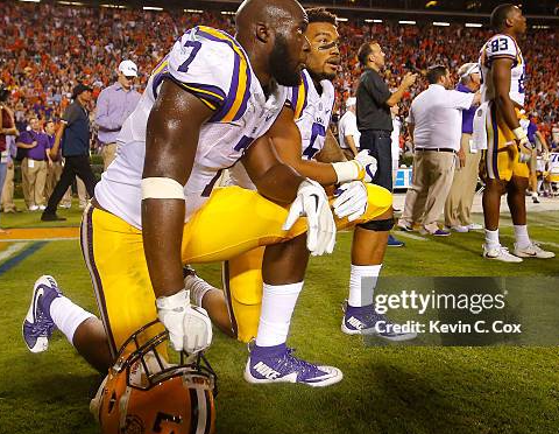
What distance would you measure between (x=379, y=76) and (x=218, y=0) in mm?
23115

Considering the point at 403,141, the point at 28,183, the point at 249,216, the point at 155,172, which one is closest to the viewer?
the point at 155,172

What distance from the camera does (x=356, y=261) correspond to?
10.3 ft

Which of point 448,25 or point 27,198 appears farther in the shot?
point 448,25

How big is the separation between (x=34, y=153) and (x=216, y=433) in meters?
10.3

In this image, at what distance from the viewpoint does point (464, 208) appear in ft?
23.9

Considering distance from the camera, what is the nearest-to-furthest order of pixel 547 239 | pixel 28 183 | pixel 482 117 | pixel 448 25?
pixel 482 117 < pixel 547 239 < pixel 28 183 < pixel 448 25

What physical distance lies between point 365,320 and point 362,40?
2659 centimetres

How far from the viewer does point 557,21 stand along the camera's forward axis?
29750 mm

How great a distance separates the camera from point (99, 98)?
7.73 meters

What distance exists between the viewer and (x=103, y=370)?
2.23 m

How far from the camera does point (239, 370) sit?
8.23ft

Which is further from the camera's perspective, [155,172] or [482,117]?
[482,117]

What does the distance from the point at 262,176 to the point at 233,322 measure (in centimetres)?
75

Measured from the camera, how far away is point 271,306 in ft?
7.82

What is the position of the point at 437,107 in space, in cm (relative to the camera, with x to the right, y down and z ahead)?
(177, -122, 639)

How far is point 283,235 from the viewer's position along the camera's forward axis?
2170 mm

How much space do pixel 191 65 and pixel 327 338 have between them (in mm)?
1677

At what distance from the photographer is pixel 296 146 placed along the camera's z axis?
2465mm

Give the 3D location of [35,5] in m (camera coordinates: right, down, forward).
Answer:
(-10.45, -9.06, 25.01)

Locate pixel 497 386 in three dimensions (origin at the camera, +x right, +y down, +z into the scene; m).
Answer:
(0.86, 0.67, 2.24)

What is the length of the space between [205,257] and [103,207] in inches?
16.0

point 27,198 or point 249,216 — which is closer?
point 249,216
